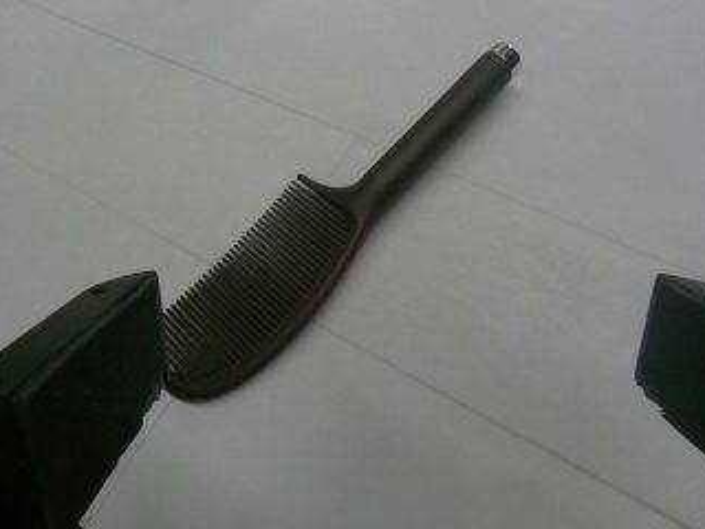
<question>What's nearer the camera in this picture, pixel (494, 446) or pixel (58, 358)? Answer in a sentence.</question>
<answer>Pixel (58, 358) is nearer.</answer>
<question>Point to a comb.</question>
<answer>(294, 270)</answer>
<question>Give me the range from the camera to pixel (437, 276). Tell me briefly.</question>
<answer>Roughly 0.204 m from the viewpoint.</answer>
